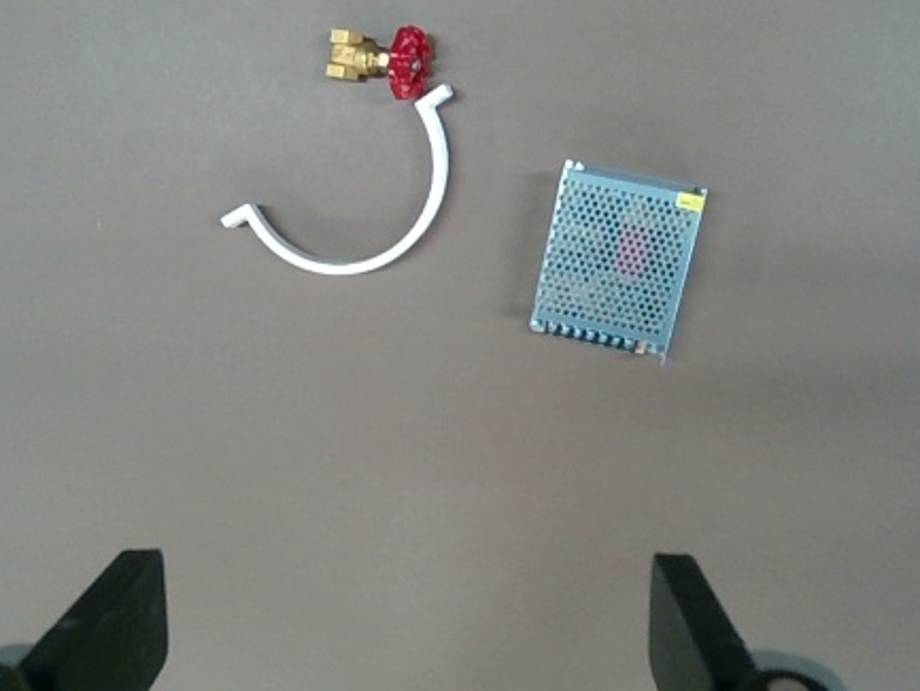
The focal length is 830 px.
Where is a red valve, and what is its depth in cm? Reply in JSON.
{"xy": [413, 49], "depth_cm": 57.3}
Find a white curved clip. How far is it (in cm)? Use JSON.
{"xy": [247, 215], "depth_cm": 62.0}
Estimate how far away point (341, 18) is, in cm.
61.0
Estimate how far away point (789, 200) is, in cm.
60.0
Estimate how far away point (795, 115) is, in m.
0.590
